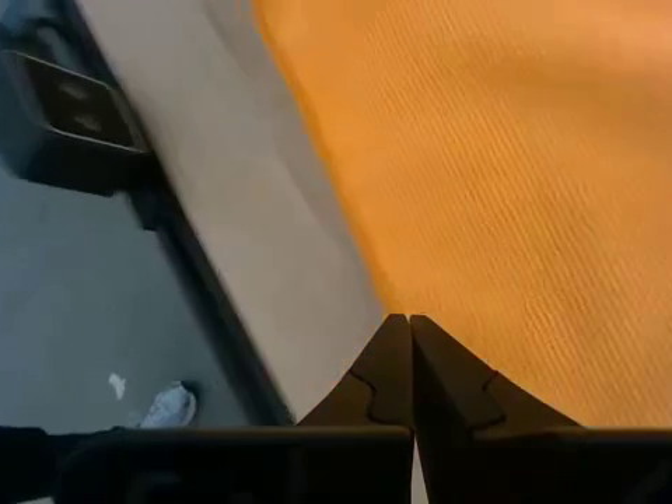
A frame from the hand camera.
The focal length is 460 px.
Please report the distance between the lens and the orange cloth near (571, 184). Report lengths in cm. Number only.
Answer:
12.9
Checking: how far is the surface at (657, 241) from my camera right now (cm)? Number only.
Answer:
11.8
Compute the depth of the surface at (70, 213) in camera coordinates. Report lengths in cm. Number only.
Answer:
23.9
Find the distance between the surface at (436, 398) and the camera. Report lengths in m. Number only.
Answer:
0.075
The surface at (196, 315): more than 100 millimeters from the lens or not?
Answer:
Yep.
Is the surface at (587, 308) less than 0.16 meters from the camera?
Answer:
Yep.
